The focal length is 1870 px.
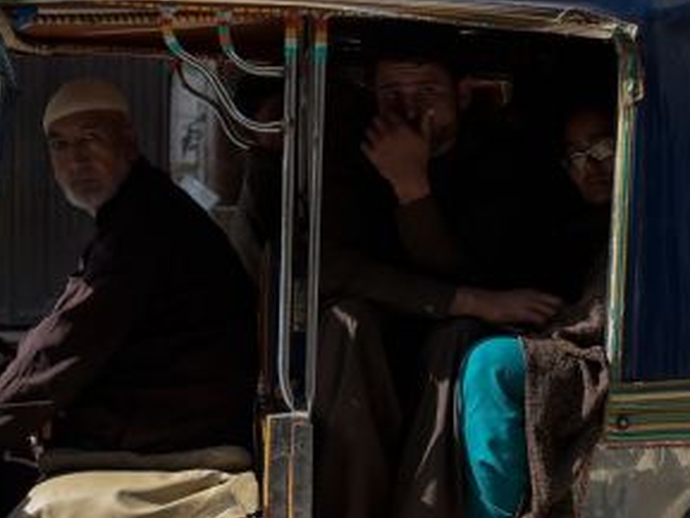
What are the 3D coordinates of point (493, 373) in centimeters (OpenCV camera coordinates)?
(31, 24, 387)

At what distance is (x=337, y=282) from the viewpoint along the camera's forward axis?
4.11 metres

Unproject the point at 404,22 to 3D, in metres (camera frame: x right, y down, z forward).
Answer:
(0.14, -0.54, 4.32)

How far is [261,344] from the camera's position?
14.3 ft

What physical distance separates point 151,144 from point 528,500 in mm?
9193

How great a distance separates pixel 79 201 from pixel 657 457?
4.89 feet

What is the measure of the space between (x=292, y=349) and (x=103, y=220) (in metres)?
0.58

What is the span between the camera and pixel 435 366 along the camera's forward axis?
3960mm

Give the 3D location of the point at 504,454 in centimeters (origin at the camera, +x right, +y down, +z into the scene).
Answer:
(33, 41, 386)

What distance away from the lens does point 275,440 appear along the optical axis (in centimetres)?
380

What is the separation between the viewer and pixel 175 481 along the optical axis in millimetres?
4039

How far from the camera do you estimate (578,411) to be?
3.82m

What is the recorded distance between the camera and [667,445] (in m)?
3.82

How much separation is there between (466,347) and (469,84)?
0.91 metres

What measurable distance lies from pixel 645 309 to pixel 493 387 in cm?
35

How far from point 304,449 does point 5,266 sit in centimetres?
233

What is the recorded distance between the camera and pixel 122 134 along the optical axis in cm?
434

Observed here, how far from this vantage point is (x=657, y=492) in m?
3.82
